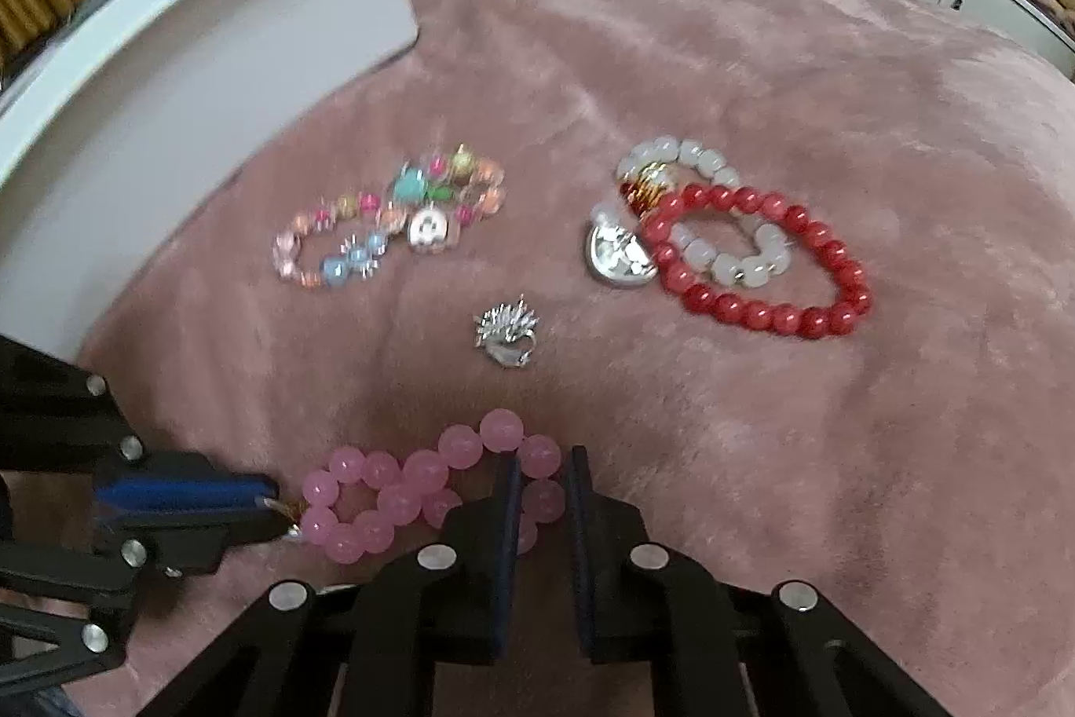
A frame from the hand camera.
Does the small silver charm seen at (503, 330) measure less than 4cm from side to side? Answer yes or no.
Yes.
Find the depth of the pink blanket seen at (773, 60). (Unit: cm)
18.3cm.
